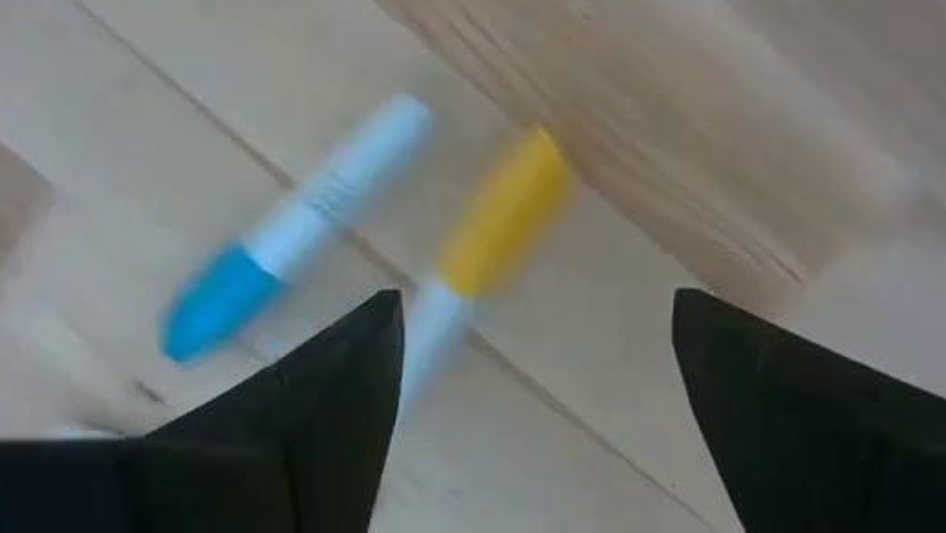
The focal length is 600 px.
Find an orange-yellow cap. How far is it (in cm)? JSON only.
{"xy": [518, 202], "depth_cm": 12.2}
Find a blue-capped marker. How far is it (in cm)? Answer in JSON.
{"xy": [246, 277], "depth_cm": 13.2}
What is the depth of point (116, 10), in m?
0.131
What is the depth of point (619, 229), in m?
0.125
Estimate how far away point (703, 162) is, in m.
0.118
